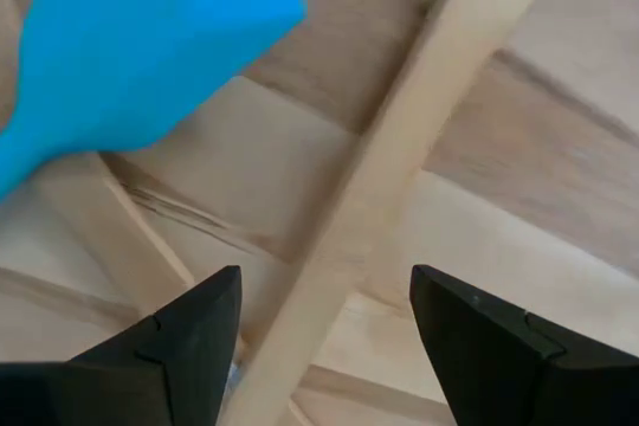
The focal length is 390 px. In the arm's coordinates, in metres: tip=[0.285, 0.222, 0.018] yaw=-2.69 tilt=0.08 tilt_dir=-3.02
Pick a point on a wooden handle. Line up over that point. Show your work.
Wooden handle: at (366, 213)
Going straight down, the gripper lands at: (321, 235)
Gap right in the picture ≈ 0.016 m
Gap up in the picture ≈ 0.008 m
Picture right, in the arm's axes = (cos(yaw), sin(yaw)) = (cos(-2.69), sin(-2.69)) = (-0.900, -0.436)
Picture up, in the arm's axes = (-sin(yaw), cos(yaw)) = (0.436, -0.900)
Move = gap right * picture right + gap up * picture up = 0.016 * (-0.900, -0.436) + 0.008 * (0.436, -0.900) = (-0.011, -0.014) m
New position = tip + move = (0.285, 0.222) + (-0.011, -0.014) = (0.274, 0.208) m
Distance to move = sqrt((-0.011)^2 + (-0.014)^2) = 0.018 m
Lined up already (within 0.02 m)? 0.018 < 0.02, so yes
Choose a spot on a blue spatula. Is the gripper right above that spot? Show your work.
Blue spatula: at (113, 96)
Going straight down, the gripper lands at: (321, 235)
Gap right in the picture ≈ -0.055 m
Gap up in the picture ≈ 0.050 m
Picture right, in the arm's axes = (cos(yaw), sin(yaw)) = (cos(-2.69), sin(-2.69)) = (-0.900, -0.436)
Picture up, in the arm's axes = (-sin(yaw), cos(yaw)) = (0.436, -0.900)
Move = gap right * picture right + gap up * picture up = -0.055 * (-0.900, -0.436) + 0.050 * (0.436, -0.900) = (0.071, -0.021) m
New position = tip + move = (0.285, 0.222) + (0.071, -0.021) = (0.356, 0.201) m
Distance to move = sqrt(0.071^2 + (-0.021)^2) = 0.074 m
Lined up (within 0.02 m)? 0.074 >= 0.02, so no
